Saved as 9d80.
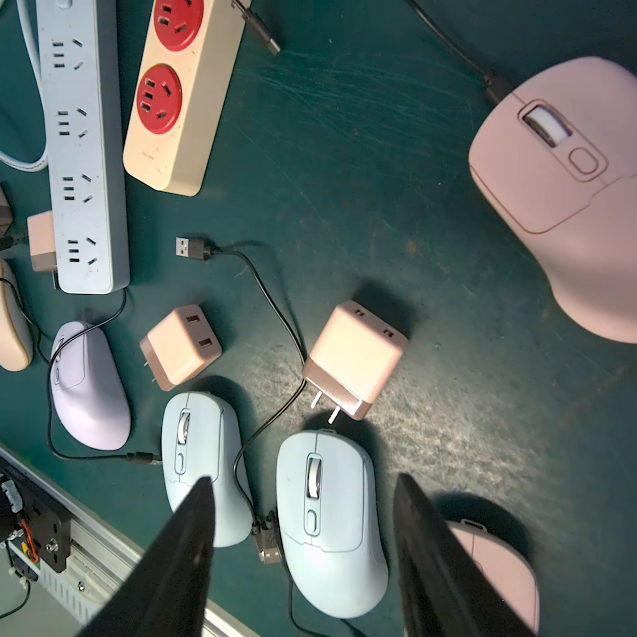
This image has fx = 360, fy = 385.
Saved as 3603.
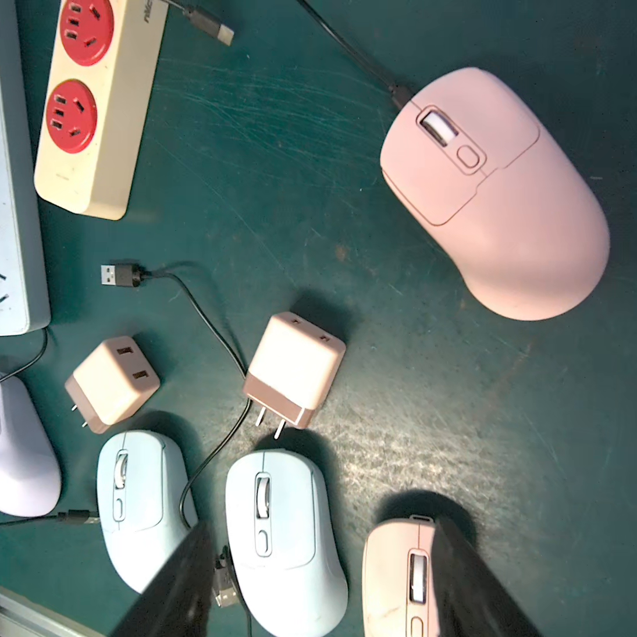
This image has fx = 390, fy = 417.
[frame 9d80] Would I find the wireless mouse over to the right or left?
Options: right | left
left
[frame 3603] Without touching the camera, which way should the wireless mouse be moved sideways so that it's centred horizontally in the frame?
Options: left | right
left
